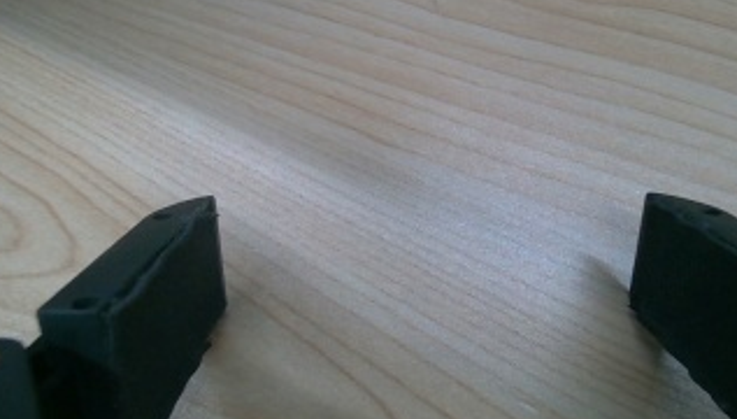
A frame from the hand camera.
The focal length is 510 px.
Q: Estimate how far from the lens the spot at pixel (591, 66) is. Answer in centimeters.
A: 12.7 cm
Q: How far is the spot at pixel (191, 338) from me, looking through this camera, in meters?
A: 0.076 m
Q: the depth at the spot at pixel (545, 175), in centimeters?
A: 11.4 cm
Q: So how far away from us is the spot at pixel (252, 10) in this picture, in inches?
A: 5.4 in
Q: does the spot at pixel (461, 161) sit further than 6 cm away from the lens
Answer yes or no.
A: Yes
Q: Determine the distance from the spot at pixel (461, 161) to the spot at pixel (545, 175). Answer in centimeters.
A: 1.9 cm
